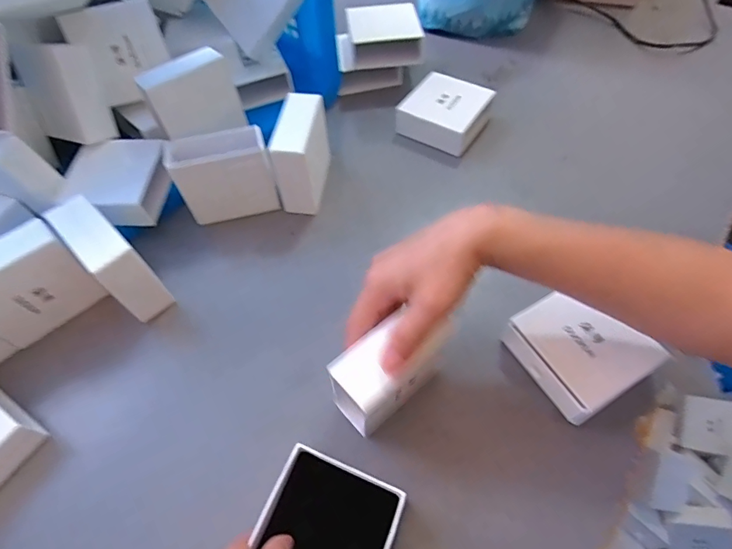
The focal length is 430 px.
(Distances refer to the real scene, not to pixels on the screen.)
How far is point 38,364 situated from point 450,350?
378mm

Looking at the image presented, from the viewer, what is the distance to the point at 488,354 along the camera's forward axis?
396mm

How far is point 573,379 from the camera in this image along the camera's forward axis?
0.34 m

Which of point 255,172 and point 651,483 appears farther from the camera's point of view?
point 651,483

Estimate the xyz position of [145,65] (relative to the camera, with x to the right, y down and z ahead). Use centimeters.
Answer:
(-24.7, -23.3, 48.4)

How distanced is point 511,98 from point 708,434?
27.90 inches

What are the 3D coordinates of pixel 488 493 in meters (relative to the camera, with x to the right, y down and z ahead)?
(0.097, 0.174, 0.344)

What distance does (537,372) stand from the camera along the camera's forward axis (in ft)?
1.18

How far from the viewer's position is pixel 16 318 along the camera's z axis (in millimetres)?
391

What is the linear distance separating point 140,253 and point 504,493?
1.341ft

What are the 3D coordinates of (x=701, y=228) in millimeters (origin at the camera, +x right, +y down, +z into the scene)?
(376, -51, 485)

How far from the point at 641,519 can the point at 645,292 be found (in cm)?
64.3

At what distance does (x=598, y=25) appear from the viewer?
67.1 cm

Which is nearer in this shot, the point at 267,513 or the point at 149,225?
the point at 267,513

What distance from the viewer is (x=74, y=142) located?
47.1cm

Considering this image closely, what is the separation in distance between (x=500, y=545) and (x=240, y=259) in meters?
0.35

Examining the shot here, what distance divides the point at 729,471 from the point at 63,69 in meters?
1.17

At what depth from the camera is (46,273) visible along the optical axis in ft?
1.26

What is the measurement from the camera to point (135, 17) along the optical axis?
1.535 ft

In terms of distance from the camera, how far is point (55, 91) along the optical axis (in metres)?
0.45

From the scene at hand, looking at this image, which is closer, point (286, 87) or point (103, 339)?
point (103, 339)

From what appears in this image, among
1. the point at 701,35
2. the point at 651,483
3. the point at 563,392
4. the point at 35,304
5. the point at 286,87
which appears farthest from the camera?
the point at 651,483

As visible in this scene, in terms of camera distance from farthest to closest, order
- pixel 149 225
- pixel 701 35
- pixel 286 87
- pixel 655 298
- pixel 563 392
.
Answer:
pixel 701 35, pixel 286 87, pixel 149 225, pixel 563 392, pixel 655 298
